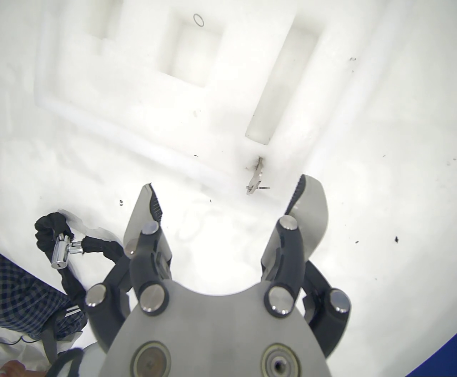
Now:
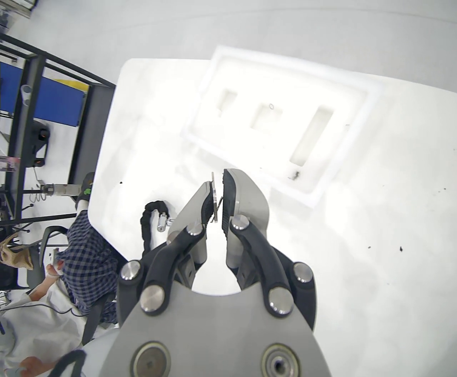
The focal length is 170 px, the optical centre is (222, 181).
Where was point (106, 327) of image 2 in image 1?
[71, 338]
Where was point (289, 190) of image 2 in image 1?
[249, 192]
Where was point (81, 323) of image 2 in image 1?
[40, 347]
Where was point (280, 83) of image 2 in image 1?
out of view
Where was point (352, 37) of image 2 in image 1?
out of view
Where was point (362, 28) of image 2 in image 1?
out of view
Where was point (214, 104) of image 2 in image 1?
[81, 28]
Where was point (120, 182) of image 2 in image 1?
out of view
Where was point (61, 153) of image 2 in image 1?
out of view
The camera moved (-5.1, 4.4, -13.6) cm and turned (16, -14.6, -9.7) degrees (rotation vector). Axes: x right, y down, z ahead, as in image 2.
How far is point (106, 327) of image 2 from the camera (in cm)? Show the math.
In image 1: (71, 338)
Lens distortion: too large to triangulate
Depth ~ 68.2 cm
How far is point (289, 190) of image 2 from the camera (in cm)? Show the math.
In image 1: (249, 192)
Lens distortion: small
Without the rotation = (249, 192) rotated by (-16, 14.6, 9.7) degrees = (293, 254)
Shift in y = 254 - 190 = 64 px
Pixels from centre = 254 - 181 = 73 px
Depth = (focal length * move down - pixels from centre * move ahead) / shift = (170 * 4.4 - 73 * (-13.6)) / 64 = (748 - (-992.8)) / 64 = 1740.8 / 64 = 27.2 cm
